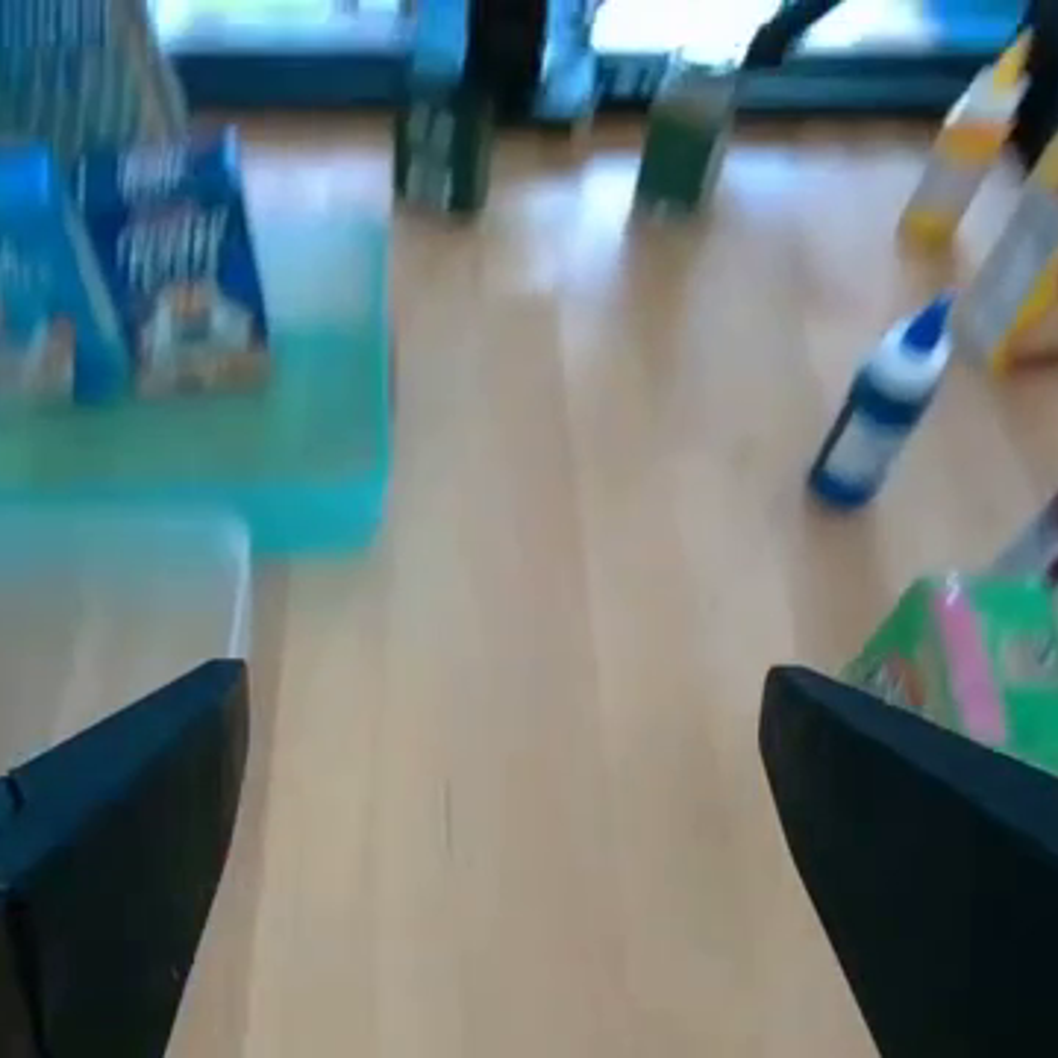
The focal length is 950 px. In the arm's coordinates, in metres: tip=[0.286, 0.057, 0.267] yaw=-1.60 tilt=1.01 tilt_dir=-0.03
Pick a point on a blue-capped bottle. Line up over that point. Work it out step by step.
Blue-capped bottle: at (897, 377)
Spot straight below the gripper: below the image
Error right in the image ≈ 0.198 m
Error up in the image ≈ 0.255 m
Image right, in the arm's axes = (cos(yaw), sin(yaw)) = (cos(-1.60), sin(-1.60)) = (-0.029, -1.000)
Image up, in the arm's axes = (-sin(yaw), cos(yaw)) = (1.000, -0.029)
Move = error right * image right + error up * image up = 0.198 * (-0.029, -1.000) + 0.255 * (1.000, -0.029) = (0.249, -0.205) m
Target = tip + move = (0.286, 0.057) + (0.249, -0.205) = (0.535, -0.148) m
Length of the move = sqrt(0.249^2 + (-0.205)^2) = 0.323 m
Already lined up (within 0.02 m)? 0.323 >= 0.02, so no
